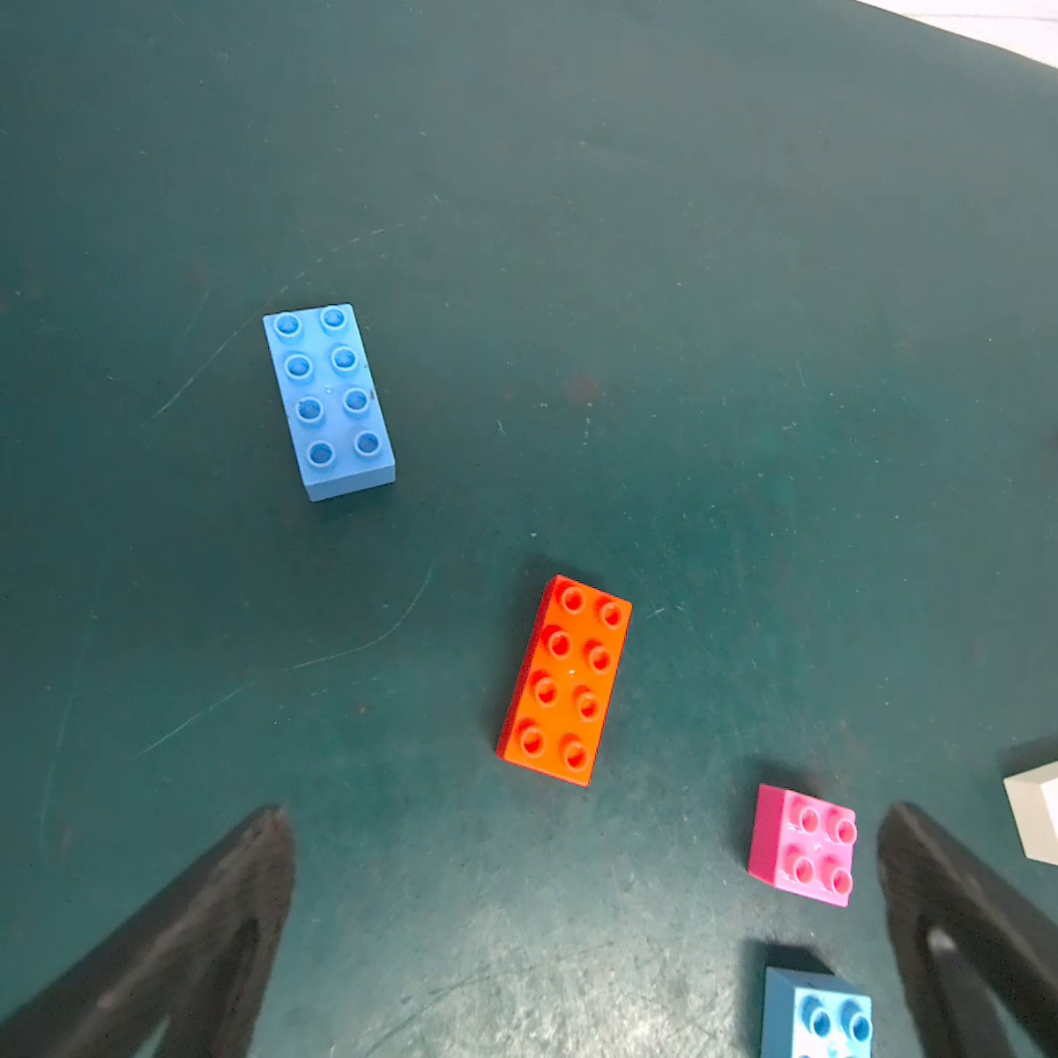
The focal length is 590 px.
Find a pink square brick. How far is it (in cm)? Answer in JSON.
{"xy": [807, 831], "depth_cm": 21.7}
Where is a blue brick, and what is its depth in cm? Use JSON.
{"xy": [342, 446], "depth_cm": 21.1}
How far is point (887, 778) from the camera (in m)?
0.26
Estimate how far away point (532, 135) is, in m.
0.30
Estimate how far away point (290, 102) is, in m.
0.26
